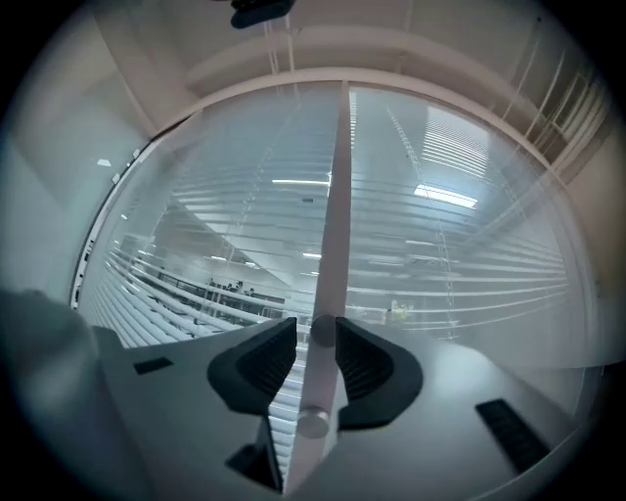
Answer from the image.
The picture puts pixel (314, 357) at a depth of 12.2 centimeters.
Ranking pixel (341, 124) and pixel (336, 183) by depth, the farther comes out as pixel (341, 124).
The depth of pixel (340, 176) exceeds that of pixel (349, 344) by 13.1 centimeters.
